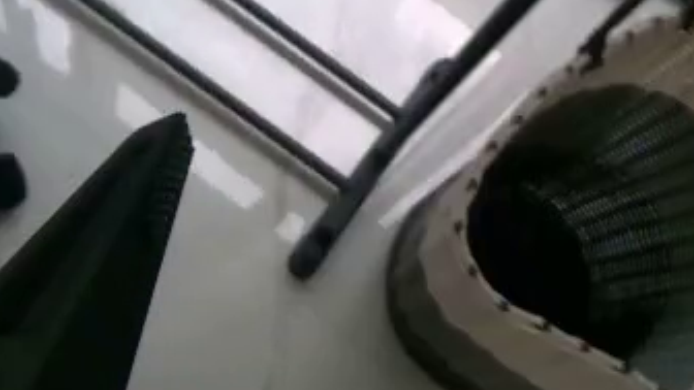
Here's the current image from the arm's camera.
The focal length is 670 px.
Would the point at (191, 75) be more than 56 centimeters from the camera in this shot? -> Yep
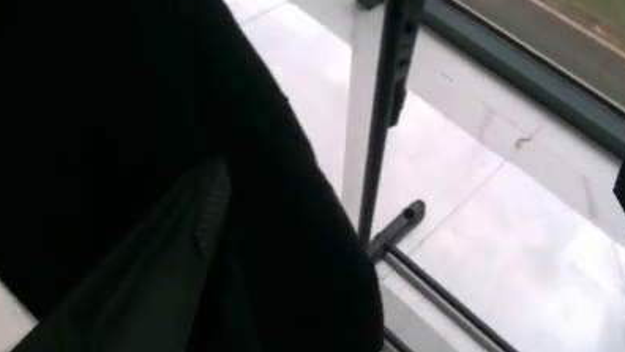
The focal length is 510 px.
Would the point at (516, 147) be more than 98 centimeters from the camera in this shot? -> Yep
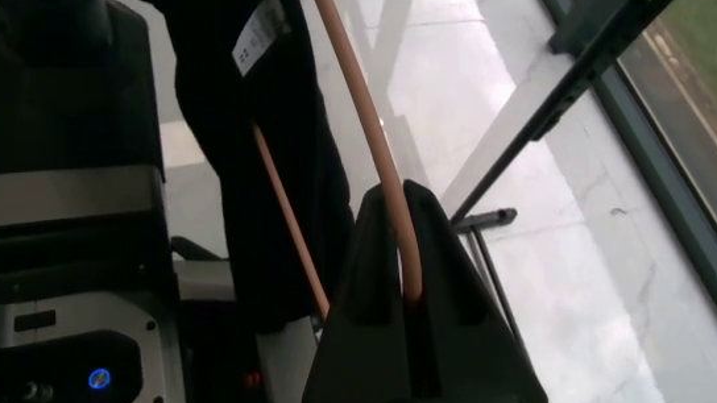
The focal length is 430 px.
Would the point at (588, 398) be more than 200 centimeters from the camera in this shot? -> Nope
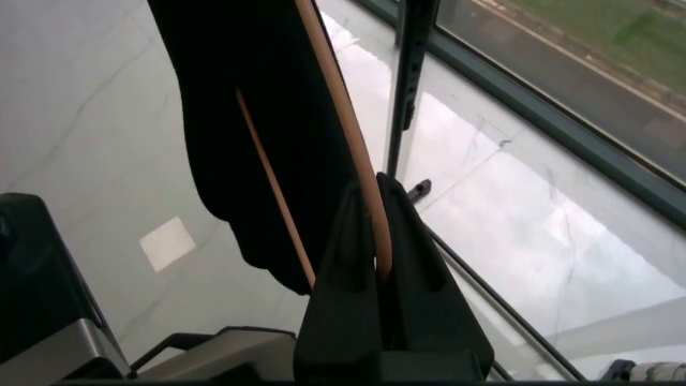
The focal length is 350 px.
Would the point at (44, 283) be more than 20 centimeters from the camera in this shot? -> Yep
